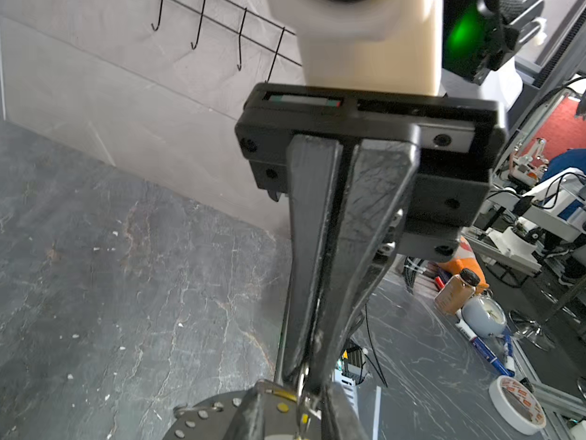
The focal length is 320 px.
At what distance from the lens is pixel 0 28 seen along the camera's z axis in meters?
0.648

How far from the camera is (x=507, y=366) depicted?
26.05 inches

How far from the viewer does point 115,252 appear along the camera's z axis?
52.1 centimetres

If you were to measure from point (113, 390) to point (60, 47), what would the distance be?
0.649 meters

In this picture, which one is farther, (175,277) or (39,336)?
(175,277)

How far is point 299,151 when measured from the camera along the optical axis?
11.5cm

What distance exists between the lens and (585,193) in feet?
1.658

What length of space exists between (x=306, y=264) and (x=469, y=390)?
0.644 m

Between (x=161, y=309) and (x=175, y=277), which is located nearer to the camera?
(x=161, y=309)

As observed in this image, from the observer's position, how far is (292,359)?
98 mm

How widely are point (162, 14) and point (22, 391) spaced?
0.603m

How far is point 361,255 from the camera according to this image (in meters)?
0.101

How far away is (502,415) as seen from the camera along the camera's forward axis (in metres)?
0.565

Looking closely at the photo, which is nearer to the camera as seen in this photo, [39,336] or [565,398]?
[39,336]

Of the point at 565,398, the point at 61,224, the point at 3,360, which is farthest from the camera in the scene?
the point at 565,398

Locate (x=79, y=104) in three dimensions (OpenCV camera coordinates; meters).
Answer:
(-0.475, -0.238, 0.709)

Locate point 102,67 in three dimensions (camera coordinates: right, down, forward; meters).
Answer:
(-0.398, -0.297, 0.669)

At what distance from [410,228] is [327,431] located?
0.091 metres

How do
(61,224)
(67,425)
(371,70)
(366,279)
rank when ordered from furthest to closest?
(61,224), (67,425), (366,279), (371,70)

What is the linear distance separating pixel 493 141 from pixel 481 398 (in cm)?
63.9

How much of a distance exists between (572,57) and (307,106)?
0.672m

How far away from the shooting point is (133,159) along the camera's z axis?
0.759 metres

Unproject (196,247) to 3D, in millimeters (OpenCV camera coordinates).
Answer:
(-184, 49, 601)
